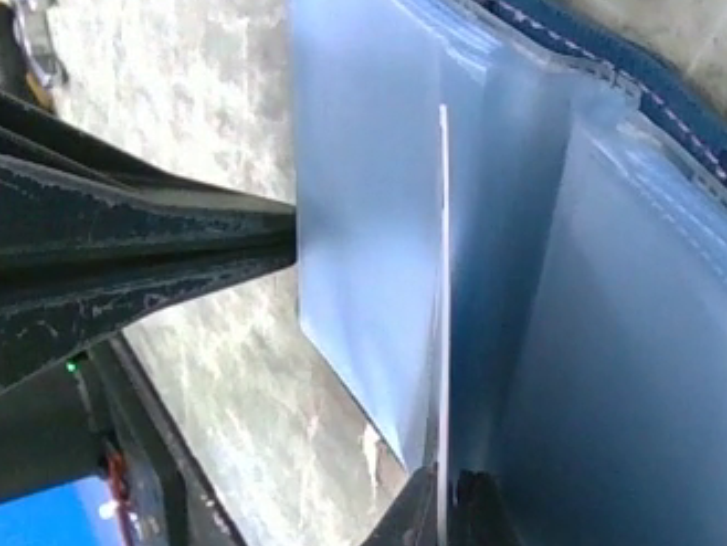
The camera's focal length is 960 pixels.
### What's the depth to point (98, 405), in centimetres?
approximately 45.0 cm

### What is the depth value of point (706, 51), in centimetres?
approximately 10.3 cm

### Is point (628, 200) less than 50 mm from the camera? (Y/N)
N

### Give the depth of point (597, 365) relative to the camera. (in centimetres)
approximately 11.5 cm

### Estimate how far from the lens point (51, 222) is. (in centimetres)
approximately 16.4 cm

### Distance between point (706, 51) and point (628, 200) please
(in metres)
approximately 0.018 m

